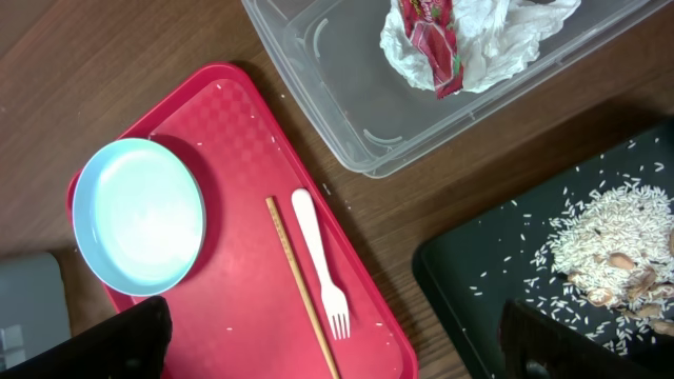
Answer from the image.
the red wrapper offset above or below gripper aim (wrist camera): Up by 63 mm.
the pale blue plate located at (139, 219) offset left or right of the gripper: Left by 240 mm.
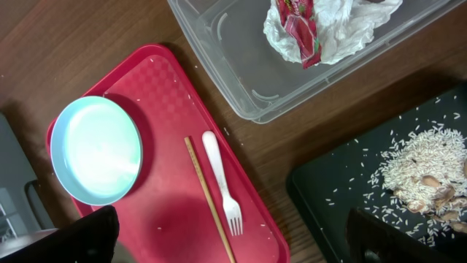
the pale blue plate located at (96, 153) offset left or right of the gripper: Left by 240 mm.
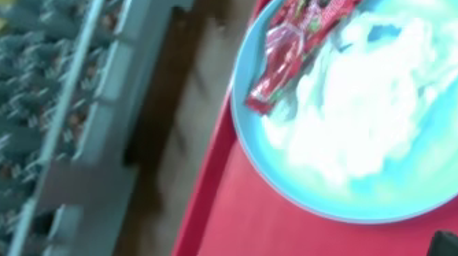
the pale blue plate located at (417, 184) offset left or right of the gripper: Right by 133 mm.
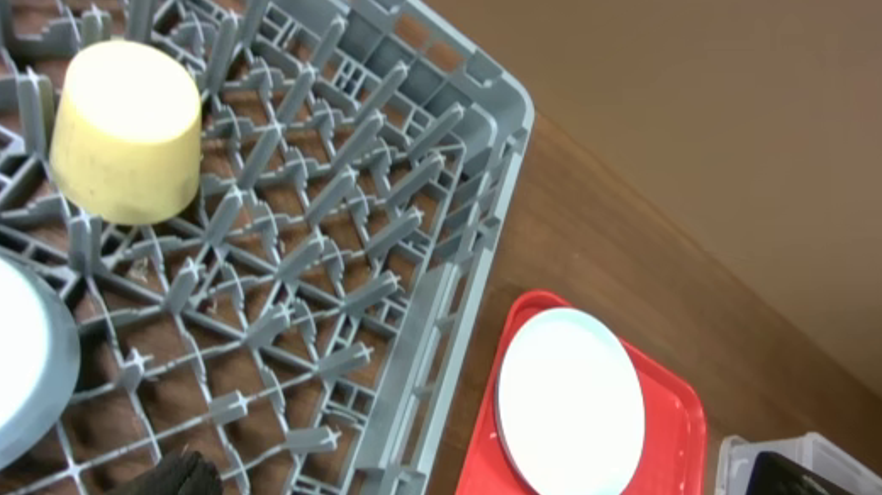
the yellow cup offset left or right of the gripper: Left by 171 mm.
